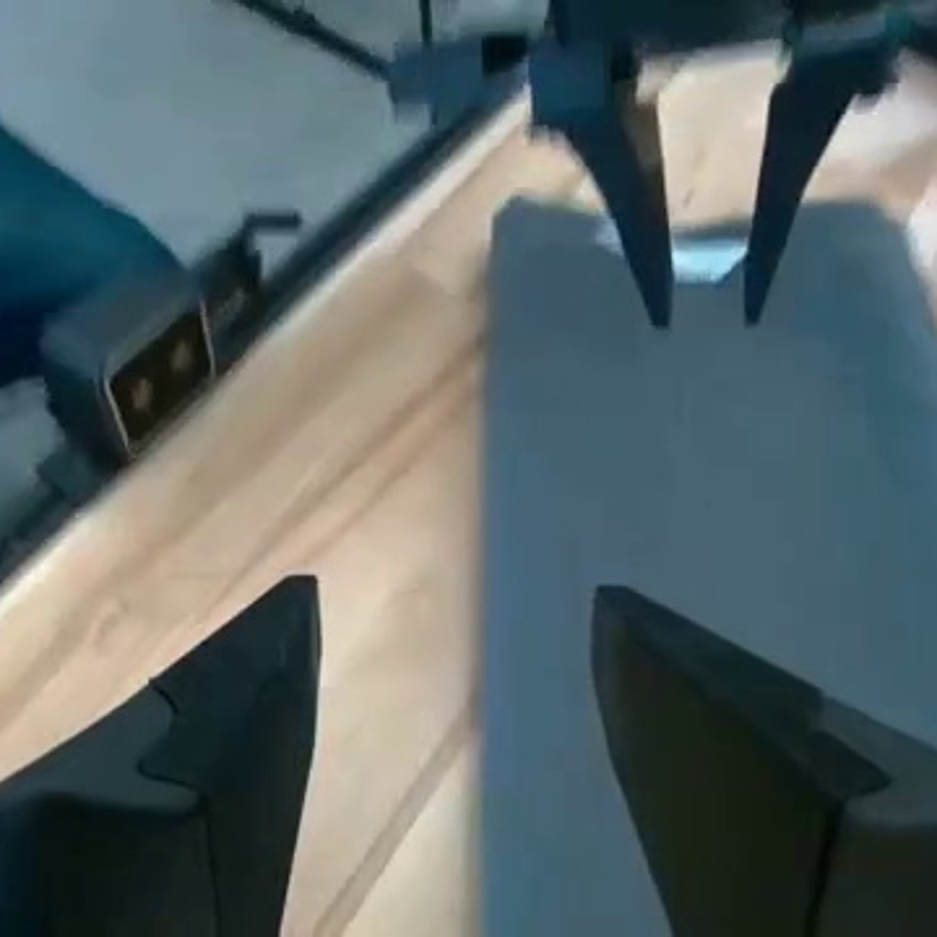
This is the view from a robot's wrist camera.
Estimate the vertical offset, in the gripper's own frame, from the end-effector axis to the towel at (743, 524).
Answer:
down: 2.3 in
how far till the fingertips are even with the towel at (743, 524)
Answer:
6.3 in
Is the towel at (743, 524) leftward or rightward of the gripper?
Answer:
right
